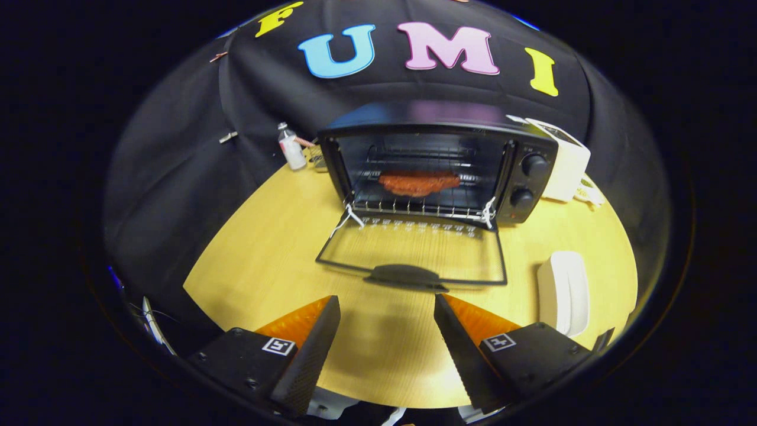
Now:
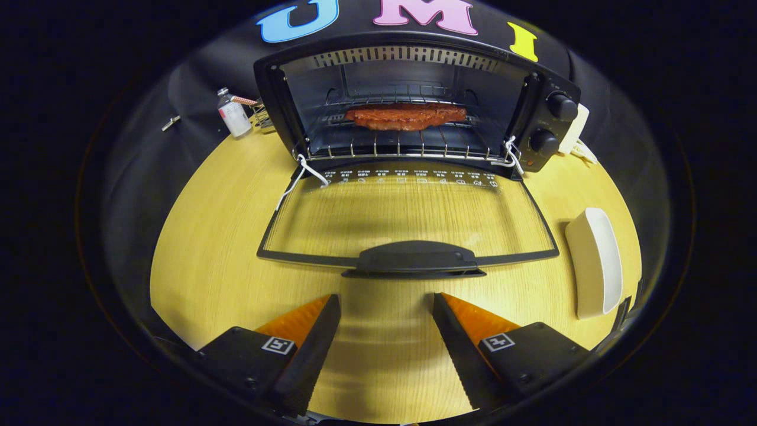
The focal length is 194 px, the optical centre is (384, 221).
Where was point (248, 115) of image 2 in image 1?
[303, 149]
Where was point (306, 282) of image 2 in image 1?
[339, 283]
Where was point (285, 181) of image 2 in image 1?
[336, 219]
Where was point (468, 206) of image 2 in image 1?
[455, 248]
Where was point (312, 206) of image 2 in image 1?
[352, 238]
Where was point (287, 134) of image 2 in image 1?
[339, 188]
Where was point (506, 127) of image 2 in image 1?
[493, 187]
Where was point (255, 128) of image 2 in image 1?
[309, 164]
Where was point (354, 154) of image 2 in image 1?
[381, 209]
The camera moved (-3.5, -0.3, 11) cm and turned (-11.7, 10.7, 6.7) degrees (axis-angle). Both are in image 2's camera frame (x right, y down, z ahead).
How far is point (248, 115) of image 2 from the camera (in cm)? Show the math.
In image 1: (303, 149)
Lens distortion: too large to triangulate
Depth ≈ 51.2 cm
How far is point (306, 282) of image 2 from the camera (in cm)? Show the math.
In image 1: (339, 283)
Lens distortion: too large to triangulate
Depth ≈ 16.9 cm
